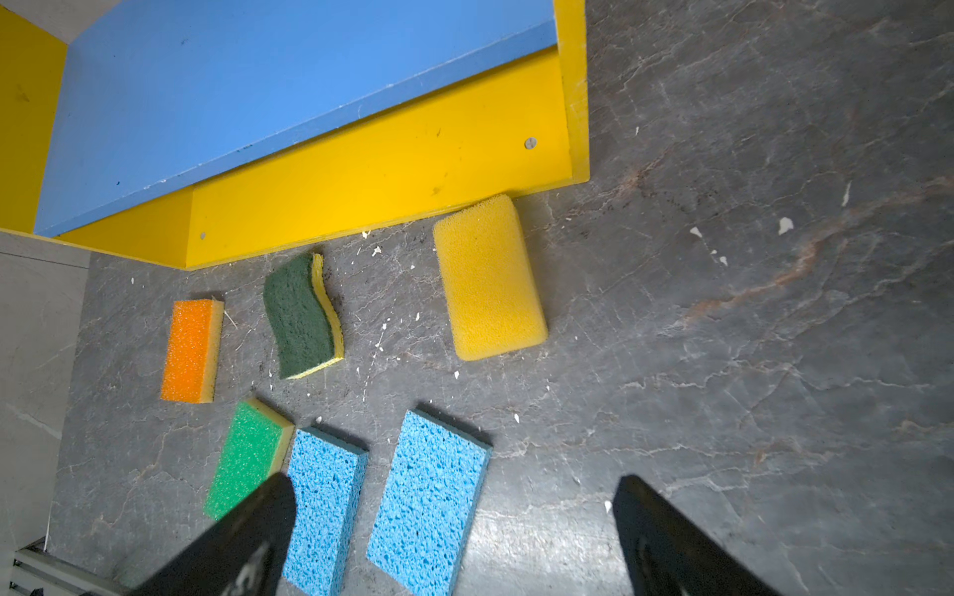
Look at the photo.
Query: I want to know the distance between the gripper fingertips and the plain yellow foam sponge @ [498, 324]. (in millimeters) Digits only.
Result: 164
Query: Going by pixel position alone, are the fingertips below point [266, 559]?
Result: no
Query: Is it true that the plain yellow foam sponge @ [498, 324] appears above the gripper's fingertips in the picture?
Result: yes
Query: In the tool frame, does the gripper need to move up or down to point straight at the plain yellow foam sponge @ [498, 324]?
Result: down
